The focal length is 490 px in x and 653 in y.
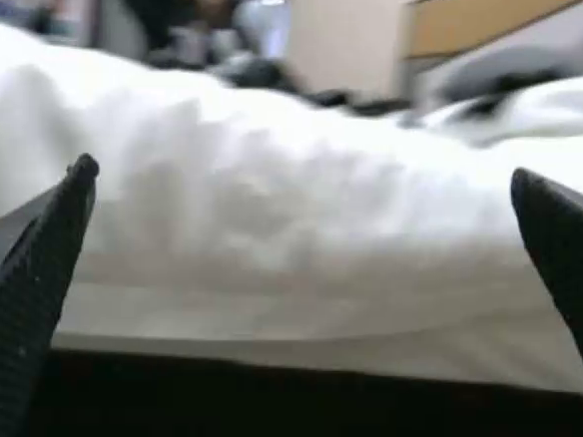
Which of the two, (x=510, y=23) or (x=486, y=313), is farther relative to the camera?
(x=510, y=23)

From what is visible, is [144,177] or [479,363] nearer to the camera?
[144,177]

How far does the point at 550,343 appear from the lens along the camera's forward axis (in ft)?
2.185

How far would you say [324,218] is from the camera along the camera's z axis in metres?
0.503

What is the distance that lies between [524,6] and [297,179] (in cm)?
149.9

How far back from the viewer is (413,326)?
0.562 metres

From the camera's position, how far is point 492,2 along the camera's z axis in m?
1.821

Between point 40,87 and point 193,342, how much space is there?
0.757ft

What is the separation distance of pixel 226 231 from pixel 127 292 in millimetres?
102

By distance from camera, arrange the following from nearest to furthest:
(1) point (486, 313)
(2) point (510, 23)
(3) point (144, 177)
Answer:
1. (3) point (144, 177)
2. (1) point (486, 313)
3. (2) point (510, 23)

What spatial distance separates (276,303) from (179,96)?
18.3 centimetres

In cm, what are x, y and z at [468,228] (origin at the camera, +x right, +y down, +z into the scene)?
(19.8, 0.9, 55.9)

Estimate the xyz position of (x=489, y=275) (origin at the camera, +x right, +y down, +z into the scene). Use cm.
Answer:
(22.8, 4.9, 57.6)

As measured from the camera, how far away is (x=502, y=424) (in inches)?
27.19

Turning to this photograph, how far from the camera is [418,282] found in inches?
21.16

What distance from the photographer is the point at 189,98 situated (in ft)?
1.556

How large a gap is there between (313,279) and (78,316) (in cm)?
22.7

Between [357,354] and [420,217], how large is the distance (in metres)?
0.138

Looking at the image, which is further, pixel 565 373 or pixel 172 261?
pixel 565 373

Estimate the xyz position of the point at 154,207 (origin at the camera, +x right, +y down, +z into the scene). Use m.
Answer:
(-0.128, -0.008, 0.448)

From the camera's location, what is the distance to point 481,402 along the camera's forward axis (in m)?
0.673

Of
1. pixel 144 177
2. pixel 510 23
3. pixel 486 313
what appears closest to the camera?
pixel 144 177

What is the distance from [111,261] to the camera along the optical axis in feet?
1.439
